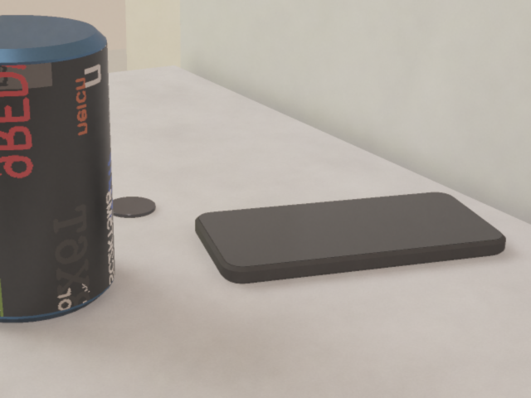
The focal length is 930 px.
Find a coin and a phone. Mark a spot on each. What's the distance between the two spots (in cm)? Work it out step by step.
Coin: pixel (133, 206), depth ≈ 48.3 cm
Phone: pixel (343, 236), depth ≈ 43.9 cm
Gap across the image ≈ 10.6 cm
Depth gap = 48.3 - 43.9 = 4.4 cm
Distance = sqrt(gap across the image^2 + depth gap^2) = sqrt(10.6^2 + 4.4^2) = 11.5 cm
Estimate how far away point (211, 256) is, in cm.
42.6
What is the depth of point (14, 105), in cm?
33.5
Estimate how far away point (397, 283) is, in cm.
41.3
